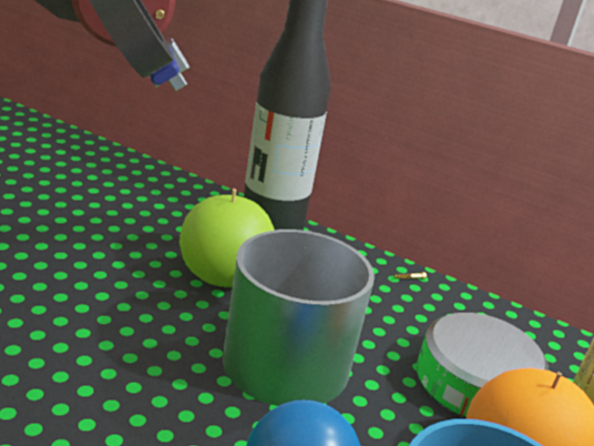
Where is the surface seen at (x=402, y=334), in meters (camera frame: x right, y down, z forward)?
(0.081, 0.085, 0.525)

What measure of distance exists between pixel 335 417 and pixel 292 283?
0.506 ft

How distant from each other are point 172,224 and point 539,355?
326 mm

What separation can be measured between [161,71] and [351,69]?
0.443m

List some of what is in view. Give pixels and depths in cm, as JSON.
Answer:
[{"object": "can", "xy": [471, 356], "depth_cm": 45.4}, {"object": "bottle", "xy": [292, 103], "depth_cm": 56.4}, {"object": "mug", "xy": [290, 331], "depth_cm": 40.7}]

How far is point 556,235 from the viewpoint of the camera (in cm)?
75.1

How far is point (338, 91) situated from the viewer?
2.688ft

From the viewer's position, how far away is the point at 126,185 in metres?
0.669

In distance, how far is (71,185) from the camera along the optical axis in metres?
0.651

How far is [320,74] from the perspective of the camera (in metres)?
0.566

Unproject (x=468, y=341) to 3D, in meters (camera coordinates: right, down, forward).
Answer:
(0.117, 0.081, 0.470)

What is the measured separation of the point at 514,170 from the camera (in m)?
0.750

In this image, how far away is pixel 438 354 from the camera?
1.489 ft

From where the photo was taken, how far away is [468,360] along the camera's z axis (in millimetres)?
450
